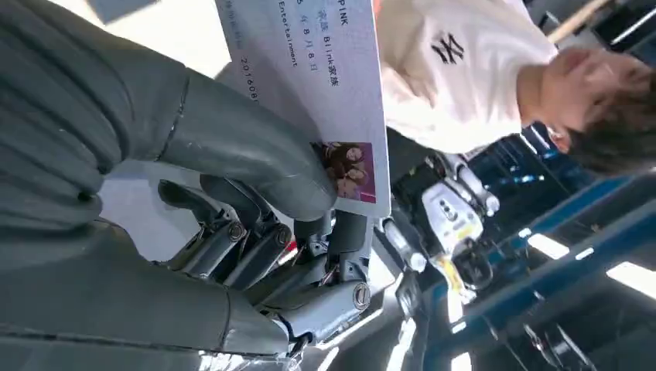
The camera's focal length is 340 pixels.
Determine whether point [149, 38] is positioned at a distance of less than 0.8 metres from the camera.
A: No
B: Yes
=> B
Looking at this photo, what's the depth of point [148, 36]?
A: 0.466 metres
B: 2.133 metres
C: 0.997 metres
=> A
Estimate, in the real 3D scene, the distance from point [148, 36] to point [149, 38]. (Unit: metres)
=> 0.004 metres
